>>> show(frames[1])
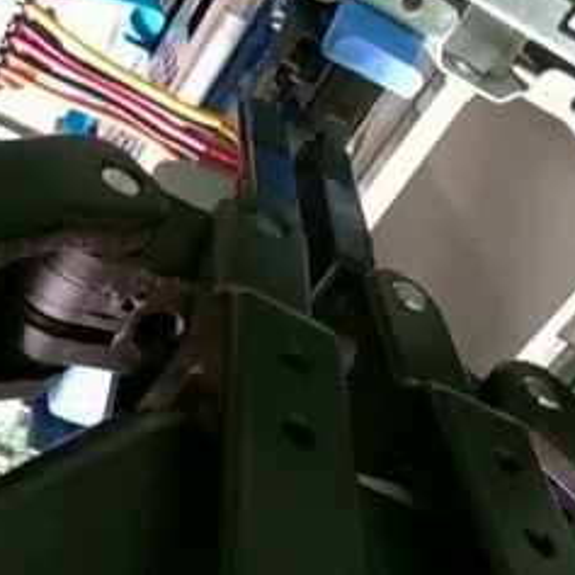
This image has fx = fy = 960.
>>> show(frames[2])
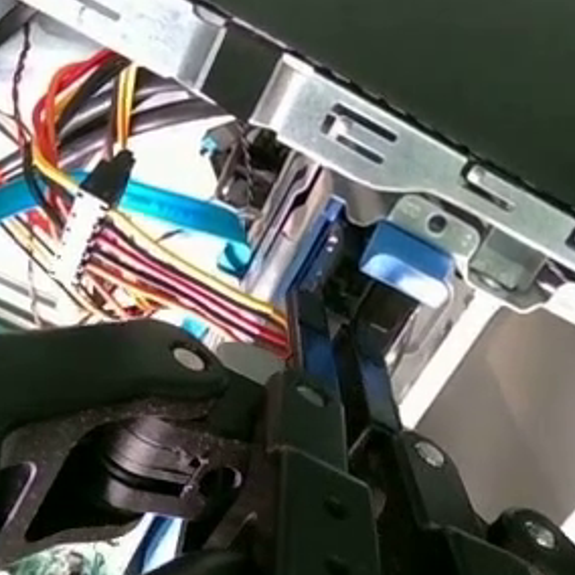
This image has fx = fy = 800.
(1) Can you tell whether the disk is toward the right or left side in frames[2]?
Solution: Right
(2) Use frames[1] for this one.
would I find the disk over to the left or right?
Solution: Right
